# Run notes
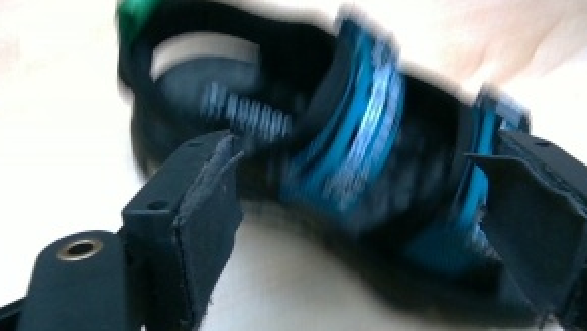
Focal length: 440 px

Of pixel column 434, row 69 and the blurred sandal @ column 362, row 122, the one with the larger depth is pixel column 434, row 69.
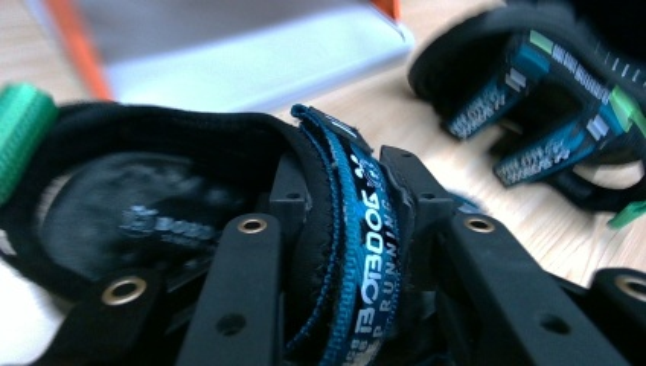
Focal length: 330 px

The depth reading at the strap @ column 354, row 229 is 3.2 inches.
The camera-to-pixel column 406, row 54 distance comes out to 10.8 inches.
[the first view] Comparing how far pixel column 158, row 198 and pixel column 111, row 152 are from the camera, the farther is pixel column 111, row 152.
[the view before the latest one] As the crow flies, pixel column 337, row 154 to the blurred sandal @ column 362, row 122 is 0.5 inches.
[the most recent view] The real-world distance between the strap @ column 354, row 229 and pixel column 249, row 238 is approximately 1.0 inches.
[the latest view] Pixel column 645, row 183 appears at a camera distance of 8.0 inches.
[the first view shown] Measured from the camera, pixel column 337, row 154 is 5.5 inches away.
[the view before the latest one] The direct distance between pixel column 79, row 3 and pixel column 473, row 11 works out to 9.0 inches.
